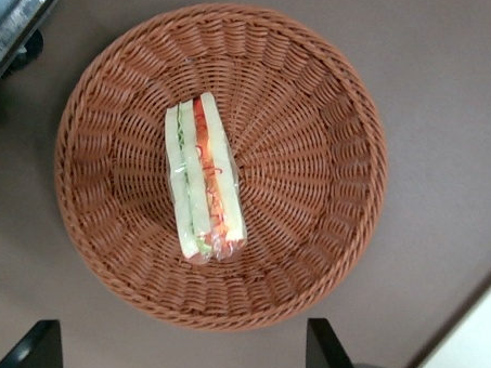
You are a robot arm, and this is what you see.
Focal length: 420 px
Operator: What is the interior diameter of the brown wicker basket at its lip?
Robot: 276 mm
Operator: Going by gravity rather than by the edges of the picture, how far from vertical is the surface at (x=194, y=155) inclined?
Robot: 46°
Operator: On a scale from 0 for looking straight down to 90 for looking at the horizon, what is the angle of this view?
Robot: 10°
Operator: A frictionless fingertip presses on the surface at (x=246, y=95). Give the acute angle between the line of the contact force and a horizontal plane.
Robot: 83°
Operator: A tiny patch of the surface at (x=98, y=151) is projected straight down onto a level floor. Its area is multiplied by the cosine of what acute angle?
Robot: 61°
